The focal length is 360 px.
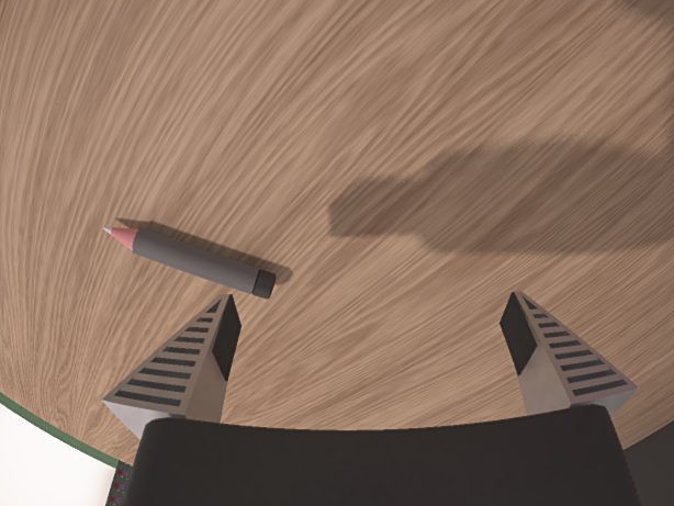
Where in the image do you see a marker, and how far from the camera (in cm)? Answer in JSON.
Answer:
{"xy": [197, 261], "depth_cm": 17.2}

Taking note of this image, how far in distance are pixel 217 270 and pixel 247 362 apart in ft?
0.327

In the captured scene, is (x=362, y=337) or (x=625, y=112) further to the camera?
(x=362, y=337)

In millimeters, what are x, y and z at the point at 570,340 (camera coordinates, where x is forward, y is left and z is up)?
(102, -79, -30)

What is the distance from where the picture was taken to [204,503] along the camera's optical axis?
56 millimetres

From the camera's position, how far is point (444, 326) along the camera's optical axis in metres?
0.214

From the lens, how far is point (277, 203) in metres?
0.165

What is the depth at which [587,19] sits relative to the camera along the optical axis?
101 mm

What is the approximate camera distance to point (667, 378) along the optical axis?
0.927 ft

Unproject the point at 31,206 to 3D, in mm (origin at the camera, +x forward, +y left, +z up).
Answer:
(167, 190, 28)

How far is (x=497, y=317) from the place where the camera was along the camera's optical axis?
0.209 metres

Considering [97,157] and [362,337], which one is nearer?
[97,157]

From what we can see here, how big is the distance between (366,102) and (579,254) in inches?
5.81

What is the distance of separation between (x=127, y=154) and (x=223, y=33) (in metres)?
0.074

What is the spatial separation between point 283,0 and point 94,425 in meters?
0.533

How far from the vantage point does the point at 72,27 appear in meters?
0.108

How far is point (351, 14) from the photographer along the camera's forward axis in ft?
0.369
